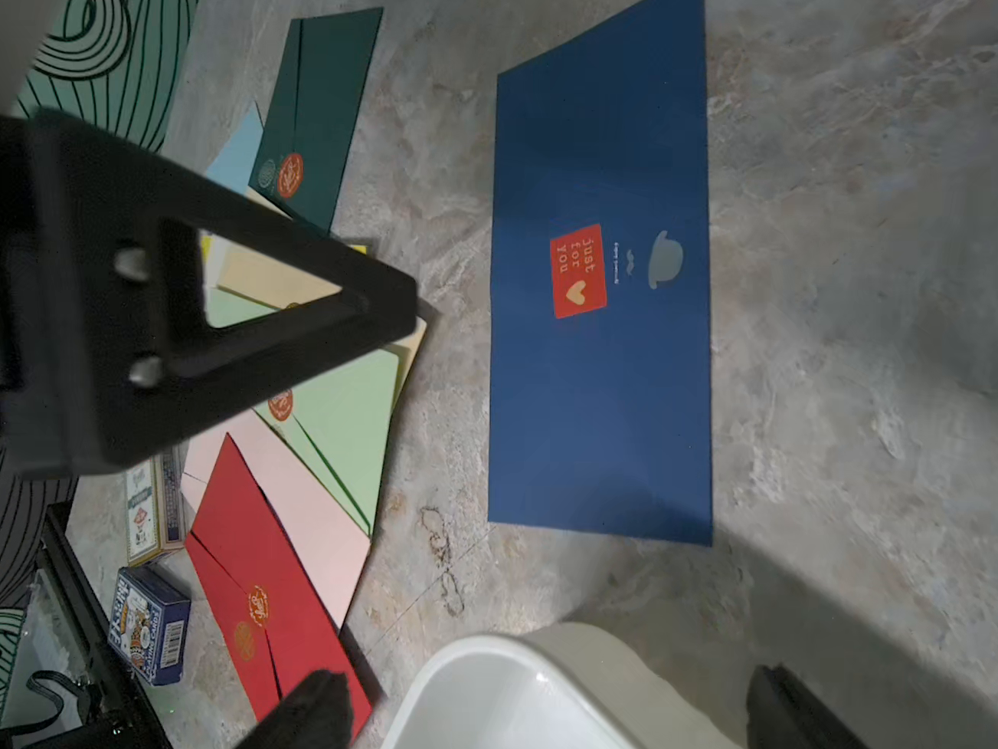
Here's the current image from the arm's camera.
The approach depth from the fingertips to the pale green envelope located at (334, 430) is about 20.7 cm.
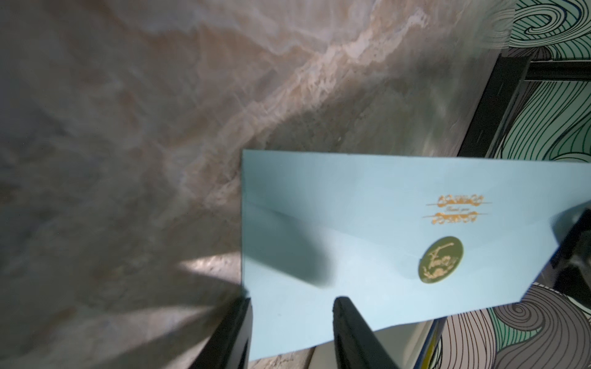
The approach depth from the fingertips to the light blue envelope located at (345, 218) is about 2.2 cm.
